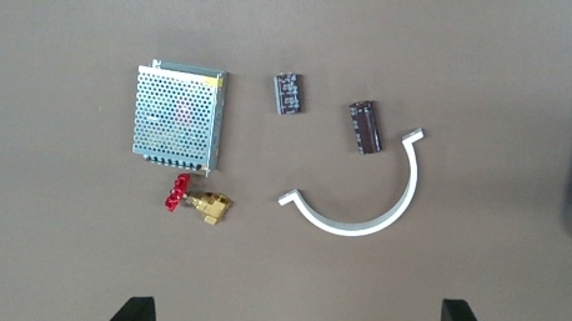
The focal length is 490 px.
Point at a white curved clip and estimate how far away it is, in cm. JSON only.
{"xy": [351, 230], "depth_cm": 61.5}
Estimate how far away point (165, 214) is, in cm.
65.3
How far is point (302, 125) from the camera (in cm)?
61.4
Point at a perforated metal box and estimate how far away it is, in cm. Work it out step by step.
Position in the image: (179, 96)
Edges: (135, 112), (220, 122)
Span in the image = √((220 - 135)² + (122 - 112)²) = 86 px
Actual span ≈ 10.7 cm
Distance = focal length · actual span / span in the image = 490 · 10.7 / 86 = 61.0 cm
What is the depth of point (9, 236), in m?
0.680
